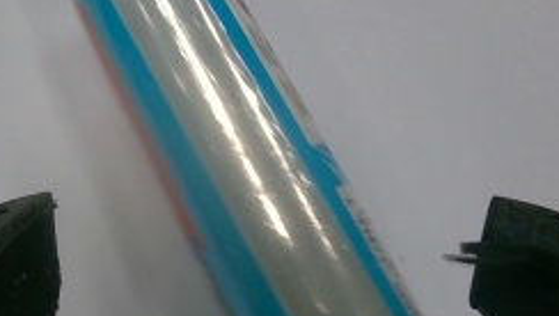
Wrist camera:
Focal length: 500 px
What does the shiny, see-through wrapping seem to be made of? Plastic
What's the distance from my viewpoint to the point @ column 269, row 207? About 151 mm.
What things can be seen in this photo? A shiny blue-edged package and two dark gripper fingers
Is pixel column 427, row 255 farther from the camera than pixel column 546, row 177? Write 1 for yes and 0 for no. 0
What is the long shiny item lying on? A plain pale surface
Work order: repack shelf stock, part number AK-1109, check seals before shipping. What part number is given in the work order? AK-1109
